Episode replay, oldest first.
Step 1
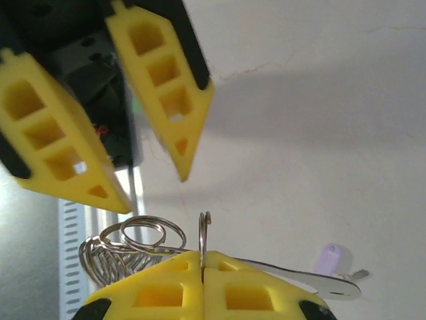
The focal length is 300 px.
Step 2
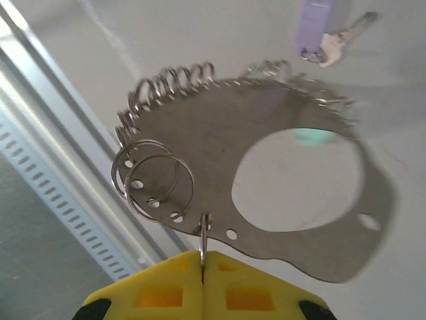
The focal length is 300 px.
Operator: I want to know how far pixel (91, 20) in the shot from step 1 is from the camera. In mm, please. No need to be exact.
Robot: 120
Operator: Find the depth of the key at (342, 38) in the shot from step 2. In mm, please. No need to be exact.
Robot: 241
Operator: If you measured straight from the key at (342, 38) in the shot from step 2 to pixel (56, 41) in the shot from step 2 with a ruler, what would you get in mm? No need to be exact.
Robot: 250
